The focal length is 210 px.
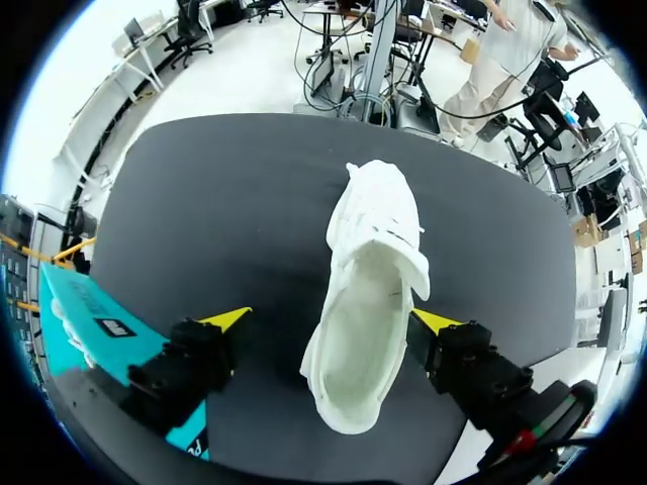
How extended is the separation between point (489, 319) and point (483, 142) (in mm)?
1746

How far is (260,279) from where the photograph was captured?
254 millimetres

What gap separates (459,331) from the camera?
0.067m

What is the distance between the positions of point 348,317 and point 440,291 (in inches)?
6.42

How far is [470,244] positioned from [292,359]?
11.70 inches

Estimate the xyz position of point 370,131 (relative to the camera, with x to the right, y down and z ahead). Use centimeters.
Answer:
(7.0, -17.6, 32.1)

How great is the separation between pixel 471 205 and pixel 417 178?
0.349ft

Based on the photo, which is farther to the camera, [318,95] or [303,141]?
[318,95]

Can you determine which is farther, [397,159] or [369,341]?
[397,159]

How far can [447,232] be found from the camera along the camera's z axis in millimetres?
275

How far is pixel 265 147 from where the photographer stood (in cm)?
30.7

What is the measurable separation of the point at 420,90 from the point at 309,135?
1008 mm

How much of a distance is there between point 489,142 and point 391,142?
1752 mm

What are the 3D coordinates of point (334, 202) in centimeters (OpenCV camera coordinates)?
(0.7, -4.6, 28.2)

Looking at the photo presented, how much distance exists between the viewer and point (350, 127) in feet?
1.055

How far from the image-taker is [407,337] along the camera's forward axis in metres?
0.097

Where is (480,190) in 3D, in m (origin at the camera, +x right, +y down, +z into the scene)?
(0.268, -0.082, 0.299)

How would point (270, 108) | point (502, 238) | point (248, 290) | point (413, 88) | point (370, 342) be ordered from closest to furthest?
1. point (370, 342)
2. point (248, 290)
3. point (502, 238)
4. point (413, 88)
5. point (270, 108)

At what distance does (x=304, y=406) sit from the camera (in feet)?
0.686

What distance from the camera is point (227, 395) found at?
20.8 centimetres

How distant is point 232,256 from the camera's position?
0.856ft

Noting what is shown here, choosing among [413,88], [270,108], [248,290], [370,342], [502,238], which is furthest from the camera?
[270,108]
